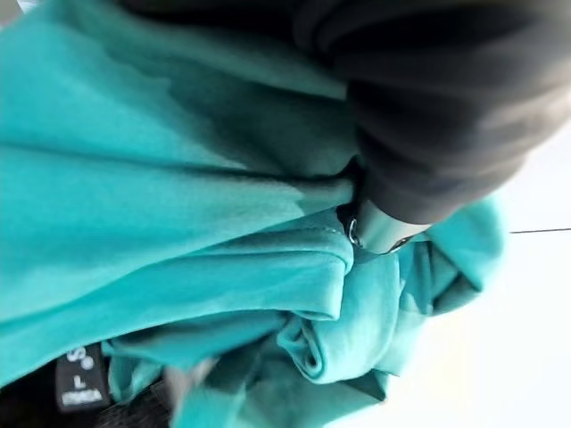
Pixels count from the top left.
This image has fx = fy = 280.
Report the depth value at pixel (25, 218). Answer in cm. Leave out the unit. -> 8.1
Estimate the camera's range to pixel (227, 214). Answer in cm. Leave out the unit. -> 8.7
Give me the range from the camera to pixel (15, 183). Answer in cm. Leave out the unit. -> 7.7
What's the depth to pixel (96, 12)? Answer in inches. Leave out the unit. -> 2.5
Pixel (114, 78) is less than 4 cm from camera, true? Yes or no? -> No.
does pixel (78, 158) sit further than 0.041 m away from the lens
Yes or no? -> Yes.
